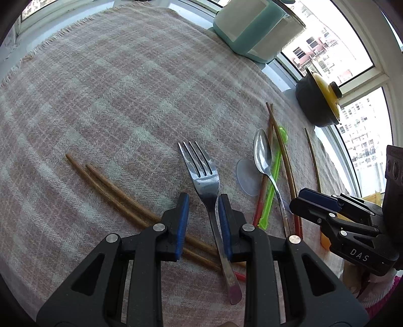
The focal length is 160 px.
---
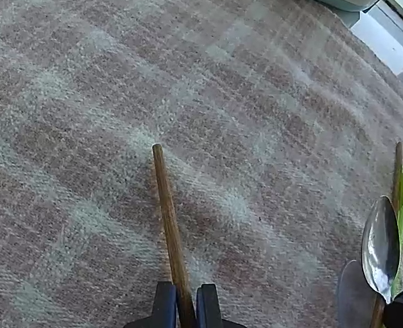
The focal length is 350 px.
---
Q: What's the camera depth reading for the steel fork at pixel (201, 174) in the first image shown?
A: Approximately 12.5 centimeters
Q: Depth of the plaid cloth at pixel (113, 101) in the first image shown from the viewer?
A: Approximately 11.9 centimeters
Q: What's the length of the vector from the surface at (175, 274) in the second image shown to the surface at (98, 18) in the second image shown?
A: Approximately 13.5 centimeters
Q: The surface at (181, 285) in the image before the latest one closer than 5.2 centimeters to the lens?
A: No
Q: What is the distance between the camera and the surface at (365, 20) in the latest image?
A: Approximately 32.5 centimeters
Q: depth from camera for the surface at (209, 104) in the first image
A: Approximately 16.9 centimeters
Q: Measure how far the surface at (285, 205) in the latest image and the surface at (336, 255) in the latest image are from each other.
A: Approximately 4.0 centimeters
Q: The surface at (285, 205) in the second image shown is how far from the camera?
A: Approximately 16.8 centimeters
